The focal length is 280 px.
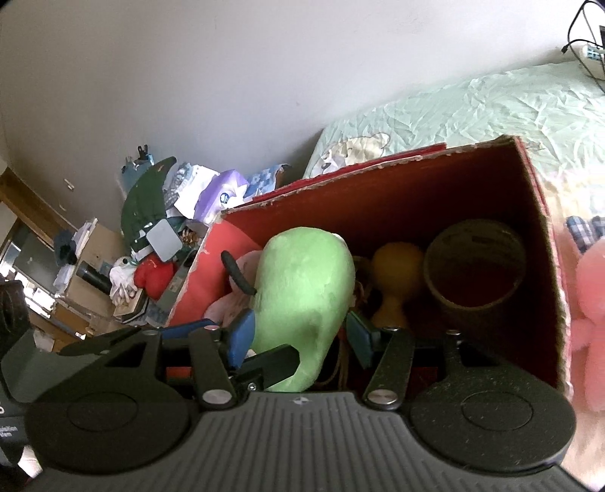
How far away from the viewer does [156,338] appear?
3.05 inches

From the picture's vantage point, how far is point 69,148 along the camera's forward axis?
797 mm

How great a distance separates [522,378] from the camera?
1.99 inches

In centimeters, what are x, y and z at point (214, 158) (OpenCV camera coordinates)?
(-24.2, -24.1, 72.6)

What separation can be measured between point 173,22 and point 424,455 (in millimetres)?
690

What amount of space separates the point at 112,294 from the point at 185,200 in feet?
1.252

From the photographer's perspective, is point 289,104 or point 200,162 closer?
point 289,104

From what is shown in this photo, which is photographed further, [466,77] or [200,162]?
[200,162]

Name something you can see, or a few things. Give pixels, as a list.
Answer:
- yellow rounded toy (395, 276)

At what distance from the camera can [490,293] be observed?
6.54 inches

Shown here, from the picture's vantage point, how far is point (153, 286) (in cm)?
56.7

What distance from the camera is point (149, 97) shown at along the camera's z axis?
1.906 ft

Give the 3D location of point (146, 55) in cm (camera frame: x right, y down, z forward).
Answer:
(-36.9, -44.7, 47.5)

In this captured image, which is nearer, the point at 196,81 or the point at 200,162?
the point at 196,81

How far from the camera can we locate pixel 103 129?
2.282ft

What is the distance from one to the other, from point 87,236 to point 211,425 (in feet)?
4.106

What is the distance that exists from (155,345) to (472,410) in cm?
8.7

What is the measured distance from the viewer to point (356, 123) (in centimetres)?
52.1
